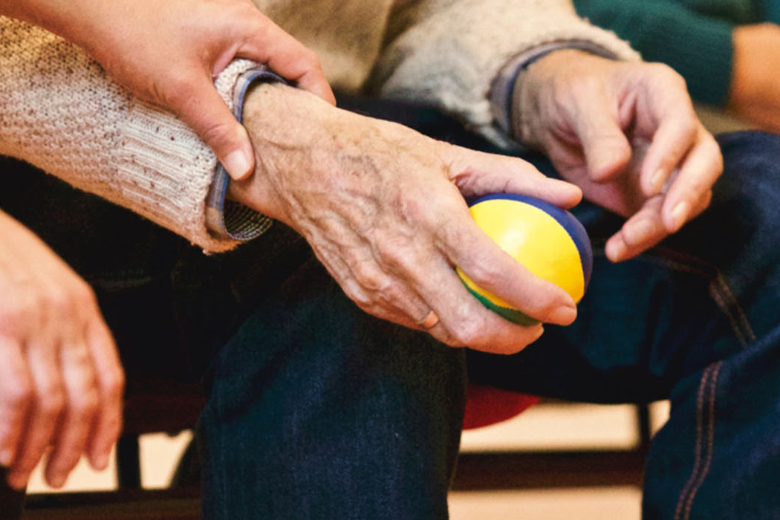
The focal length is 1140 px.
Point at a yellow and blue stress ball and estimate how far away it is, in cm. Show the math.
Position in the image: (533, 246)
Edge pixels: (474, 200), (584, 287)
Apparent size = √((584 - 474)² + (287 - 200)²) = 140 px
Actual size ≈ 6.3 cm
Distance from the camera = focal length × actual size / apparent size = 1140 × 6.3 / 140 = 51.3 cm
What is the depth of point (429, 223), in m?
0.500
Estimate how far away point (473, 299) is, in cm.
50.1
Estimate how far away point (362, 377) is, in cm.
57.2
